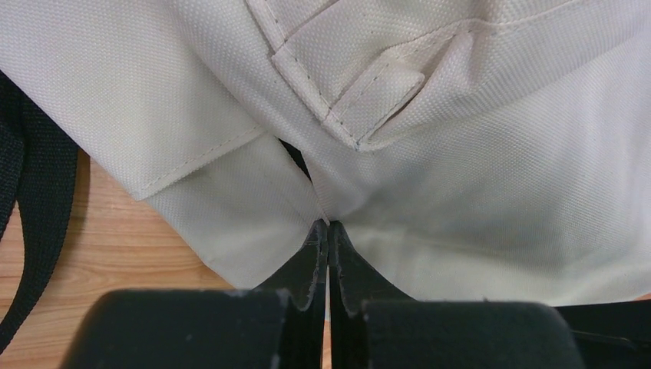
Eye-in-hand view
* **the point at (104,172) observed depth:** 13.0 cm
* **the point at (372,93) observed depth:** 9.4 cm
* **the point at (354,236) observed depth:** 15.7 cm
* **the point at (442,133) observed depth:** 11.1 cm
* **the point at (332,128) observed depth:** 10.2 cm
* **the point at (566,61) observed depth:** 9.3 cm
